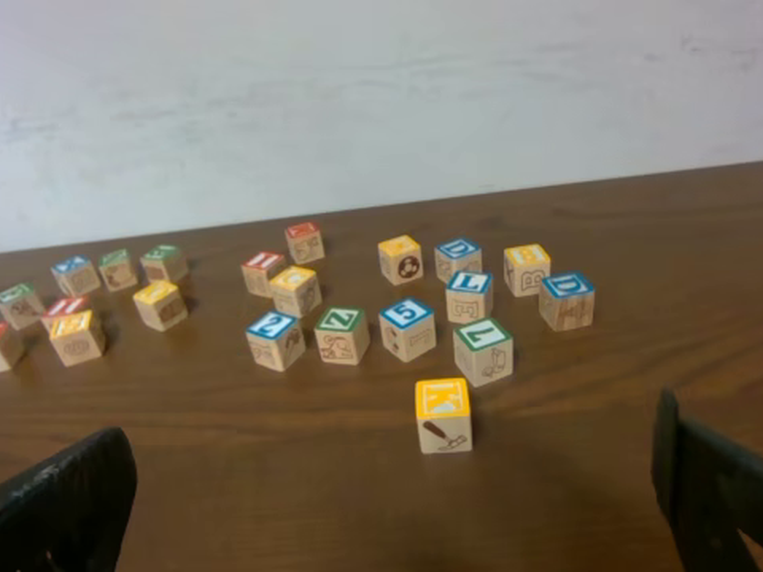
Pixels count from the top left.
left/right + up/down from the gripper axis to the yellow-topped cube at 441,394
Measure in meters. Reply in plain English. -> The sideways and vertical offset from the gripper's axis to the yellow-topped cube at 441,394 is 0.032 meters to the right and 0.111 meters down.
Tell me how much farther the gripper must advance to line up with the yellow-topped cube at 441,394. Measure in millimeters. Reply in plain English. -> In the gripper's forward direction, the gap from the tips to the yellow-topped cube at 441,394 measures 173 millimeters.
